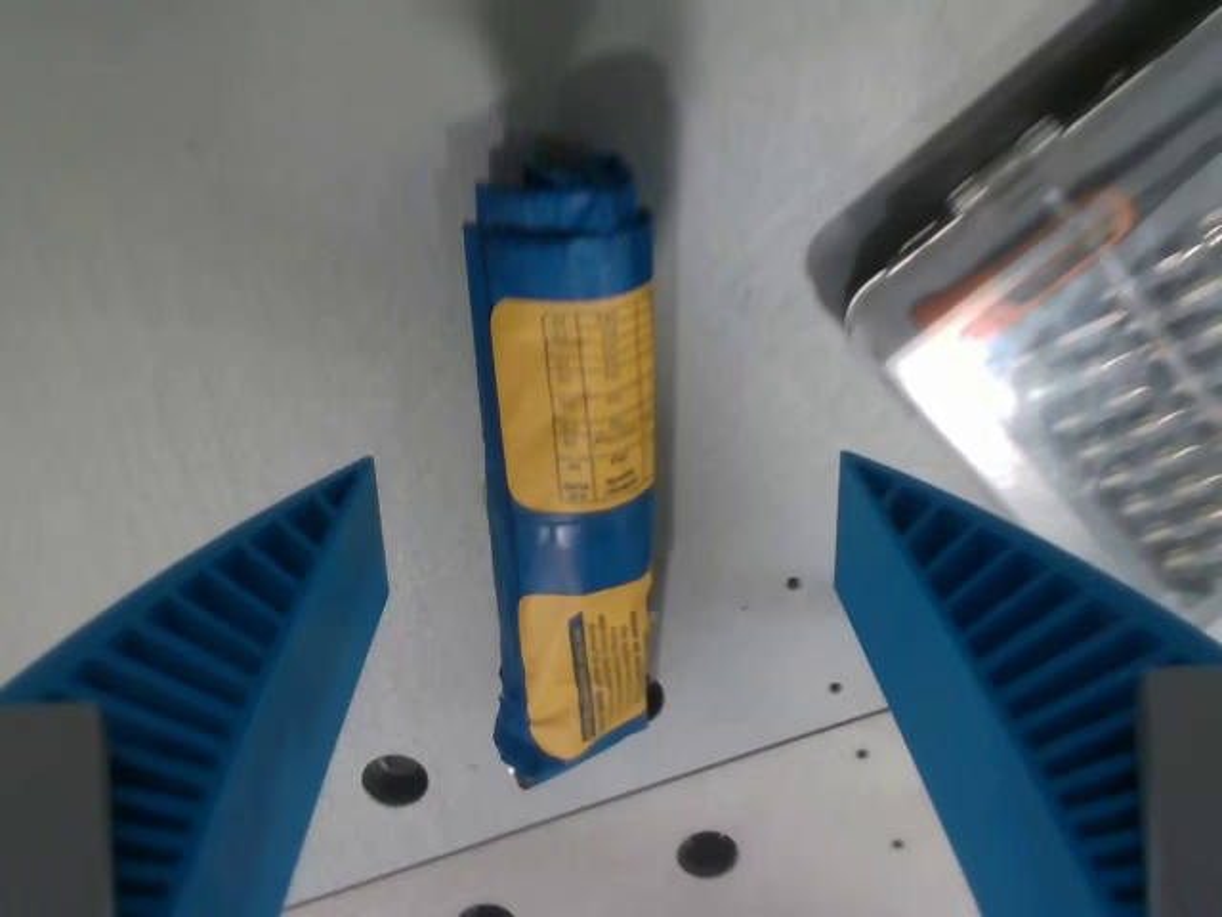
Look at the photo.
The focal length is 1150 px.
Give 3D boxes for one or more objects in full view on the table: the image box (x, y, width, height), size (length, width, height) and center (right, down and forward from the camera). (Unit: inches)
- blue and yellow packet: [464, 157, 191, 626], [5.7, 1.5, 1.2], [-0.4, 0.2, 10.4] in

